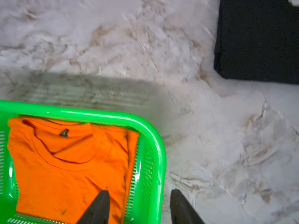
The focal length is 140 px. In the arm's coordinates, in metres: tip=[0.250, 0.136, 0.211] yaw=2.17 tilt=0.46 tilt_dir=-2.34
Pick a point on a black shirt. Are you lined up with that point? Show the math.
Black shirt: pixel (277, 37)
Spot straight below the gripper: (149, 151)
Offset right in the picture ≈ 0.231 m
Offset up in the picture ≈ 0.185 m
Picture right, in the arm's axes = (cos(yaw), sin(yaw)) = (cos(2.17), sin(2.17)) = (-0.564, 0.826)
Picture up, in the arm's axes = (-sin(yaw), cos(yaw)) = (-0.826, -0.564)
Move = offset right × picture right + offset up × picture up = 0.231 × (-0.564, 0.826) + 0.185 × (-0.826, -0.564) = (-0.283, 0.086) m
Target = tip + move = (0.250, 0.136) + (-0.283, 0.086) = (-0.033, 0.222) m
Length of the move = √((-0.283)² + 0.086²) = 0.296 m
Lined up (within 0.02 m)? 0.296 ≥ 0.02, so no
